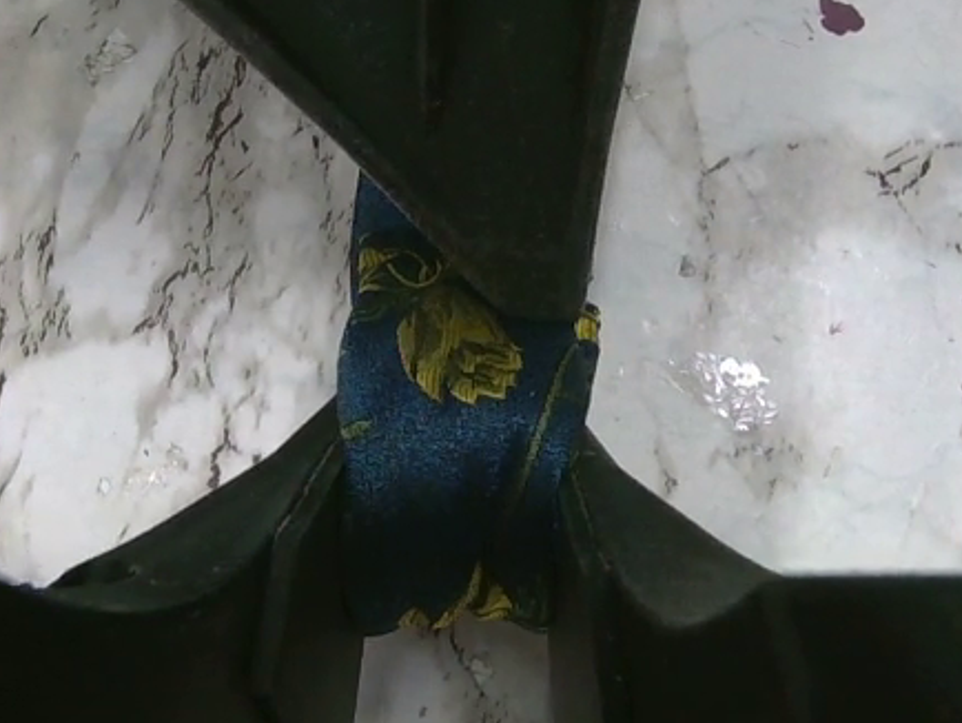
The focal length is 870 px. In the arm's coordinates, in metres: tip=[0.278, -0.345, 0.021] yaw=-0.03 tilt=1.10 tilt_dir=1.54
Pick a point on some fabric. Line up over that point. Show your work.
Fabric: pixel (462, 400)
Going straight down, the gripper lands at: (458, 421)
Error right in the picture ~ 0.001 m
Error up in the picture ~ -0.001 m
Picture right, in the arm's axes = (cos(yaw), sin(yaw)) = (cos(-0.03), sin(-0.03)) = (1.000, -0.030)
Picture up, in the arm's axes = (-sin(yaw), cos(yaw)) = (0.030, 1.000)
Move = error right * picture right + error up * picture up = 0.001 * (1.000, -0.030) + (-0.001) * (0.030, 1.000) = (0.001, -0.001) m
New position = tip + move = (0.278, -0.345) + (0.001, -0.001) = (0.279, -0.346) m
Distance to move = sqrt(0.001**2 + (-0.001)**2) = 0.001 m
Already lined up (within 0.02 m)? 0.001 < 0.02, so yes
